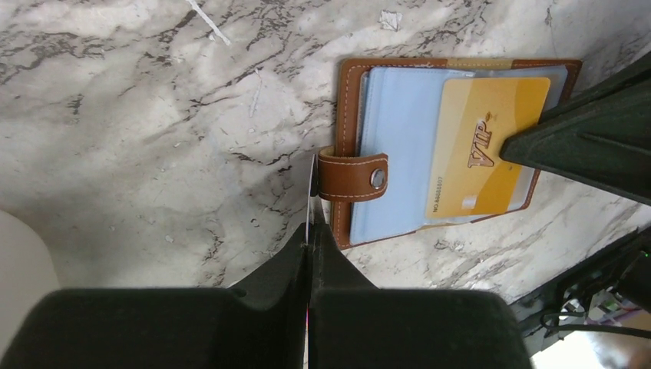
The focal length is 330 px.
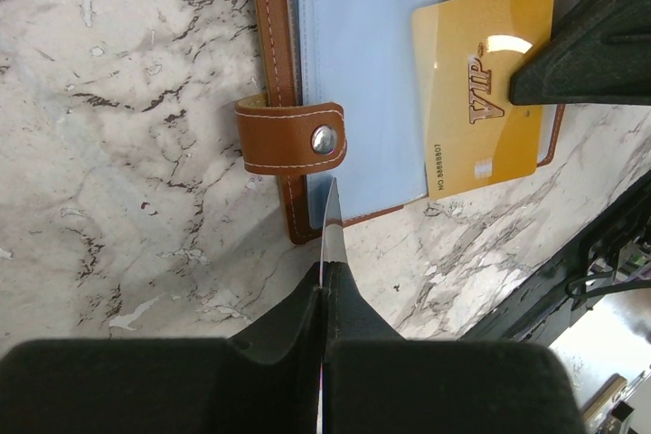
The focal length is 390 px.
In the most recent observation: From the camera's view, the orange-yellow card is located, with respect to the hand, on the right.
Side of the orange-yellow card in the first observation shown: right.
